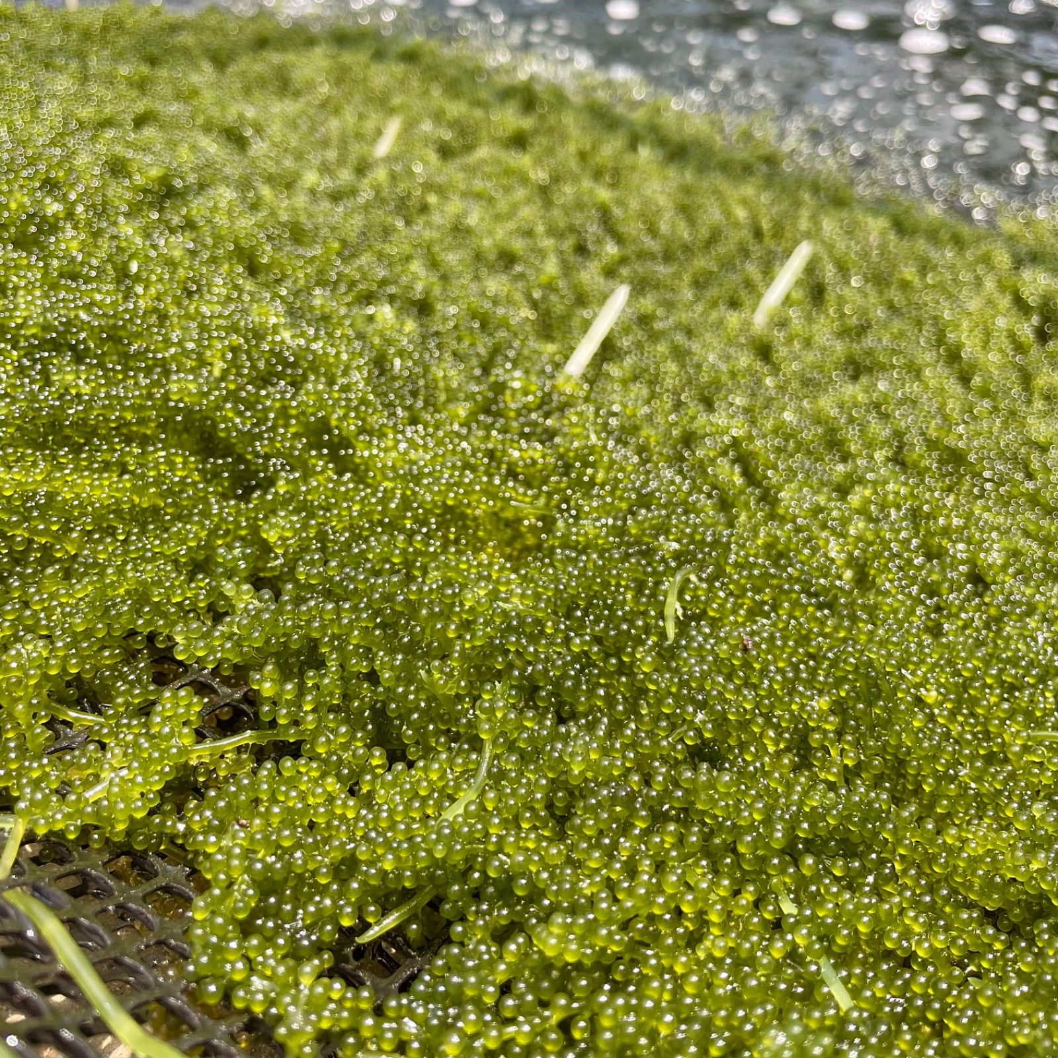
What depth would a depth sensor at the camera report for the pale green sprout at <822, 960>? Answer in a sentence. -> The camera sees the pale green sprout at <822, 960> at a depth of 7 inches.
